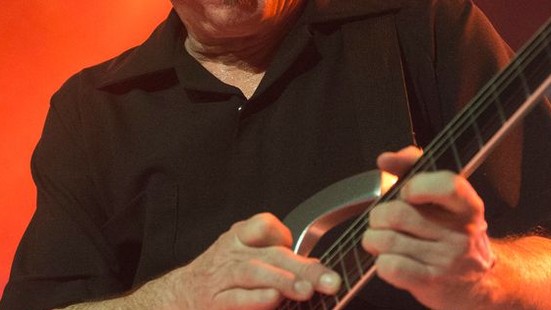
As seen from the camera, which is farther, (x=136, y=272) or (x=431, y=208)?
(x=136, y=272)

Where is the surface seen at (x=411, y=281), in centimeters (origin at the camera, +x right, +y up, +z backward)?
(17, -16, -126)

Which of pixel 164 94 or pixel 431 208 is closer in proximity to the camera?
pixel 431 208

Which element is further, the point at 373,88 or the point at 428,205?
the point at 373,88

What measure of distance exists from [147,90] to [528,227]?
0.82m

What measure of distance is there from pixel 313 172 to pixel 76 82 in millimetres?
618

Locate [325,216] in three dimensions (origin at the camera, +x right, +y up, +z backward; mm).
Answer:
(73, -89, -1468)

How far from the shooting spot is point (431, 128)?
1.86 meters

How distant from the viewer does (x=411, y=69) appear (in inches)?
73.6

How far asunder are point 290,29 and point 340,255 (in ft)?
2.22

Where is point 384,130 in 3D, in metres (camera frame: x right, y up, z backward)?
(0.19, 0.04, -1.78)

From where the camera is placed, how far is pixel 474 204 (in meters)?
1.22

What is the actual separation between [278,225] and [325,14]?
654mm

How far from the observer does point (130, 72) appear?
205 cm

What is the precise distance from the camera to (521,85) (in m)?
1.24

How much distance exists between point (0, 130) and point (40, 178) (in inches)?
84.5

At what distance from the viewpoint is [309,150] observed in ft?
6.04

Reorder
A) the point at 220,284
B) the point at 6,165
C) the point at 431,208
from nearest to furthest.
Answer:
the point at 431,208, the point at 220,284, the point at 6,165

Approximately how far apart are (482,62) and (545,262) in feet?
1.41

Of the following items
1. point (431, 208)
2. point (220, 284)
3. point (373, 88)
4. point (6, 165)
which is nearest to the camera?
point (431, 208)

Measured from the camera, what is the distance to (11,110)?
4137mm

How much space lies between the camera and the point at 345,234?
1.47m

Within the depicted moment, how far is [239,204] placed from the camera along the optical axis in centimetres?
185
